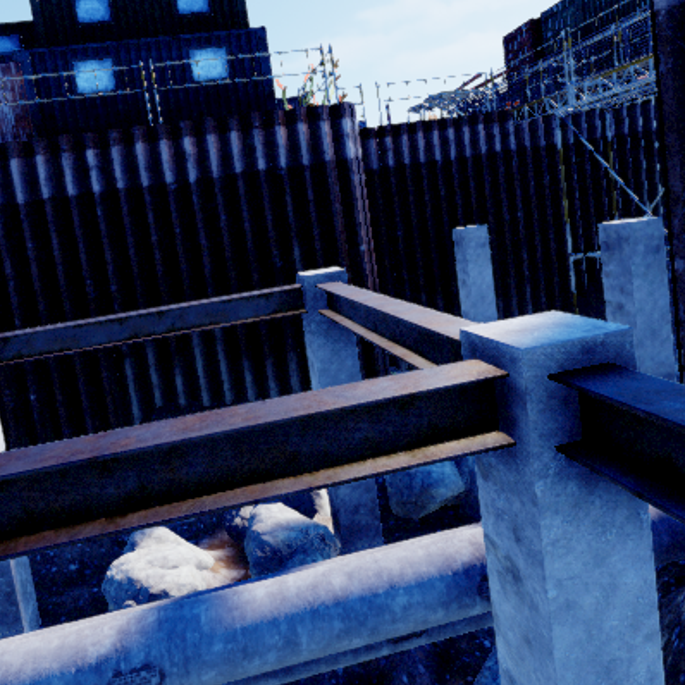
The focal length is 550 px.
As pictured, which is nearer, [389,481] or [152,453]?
[152,453]

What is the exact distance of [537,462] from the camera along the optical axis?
288cm

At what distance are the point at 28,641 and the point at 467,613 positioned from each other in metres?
3.85

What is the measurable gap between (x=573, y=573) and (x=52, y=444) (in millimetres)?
2658

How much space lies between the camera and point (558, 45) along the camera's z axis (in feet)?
79.0

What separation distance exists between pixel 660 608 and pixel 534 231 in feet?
45.6

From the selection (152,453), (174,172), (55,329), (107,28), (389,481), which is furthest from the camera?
(107,28)

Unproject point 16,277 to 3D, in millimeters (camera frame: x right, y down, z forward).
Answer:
(-6737, -1341, 10574)

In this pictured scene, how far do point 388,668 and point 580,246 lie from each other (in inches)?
600

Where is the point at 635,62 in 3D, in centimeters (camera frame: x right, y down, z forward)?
(645, -628, 1242)

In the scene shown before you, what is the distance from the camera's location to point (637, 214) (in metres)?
19.1

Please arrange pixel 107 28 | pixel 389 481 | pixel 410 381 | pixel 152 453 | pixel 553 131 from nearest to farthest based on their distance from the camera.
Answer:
pixel 152 453, pixel 410 381, pixel 389 481, pixel 107 28, pixel 553 131

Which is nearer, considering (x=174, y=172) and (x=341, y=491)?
(x=341, y=491)

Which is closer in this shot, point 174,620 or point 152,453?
point 152,453

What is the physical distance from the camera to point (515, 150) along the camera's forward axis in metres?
17.4

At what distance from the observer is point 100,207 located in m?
10.7

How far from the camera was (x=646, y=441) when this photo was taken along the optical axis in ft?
8.27

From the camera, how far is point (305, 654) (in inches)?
199

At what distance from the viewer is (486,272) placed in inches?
541

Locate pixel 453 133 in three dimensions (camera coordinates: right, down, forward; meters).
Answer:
(3.35, -6.49, 16.75)

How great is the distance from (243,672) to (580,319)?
4.00 meters

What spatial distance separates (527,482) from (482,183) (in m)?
15.8

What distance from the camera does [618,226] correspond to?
8.84m
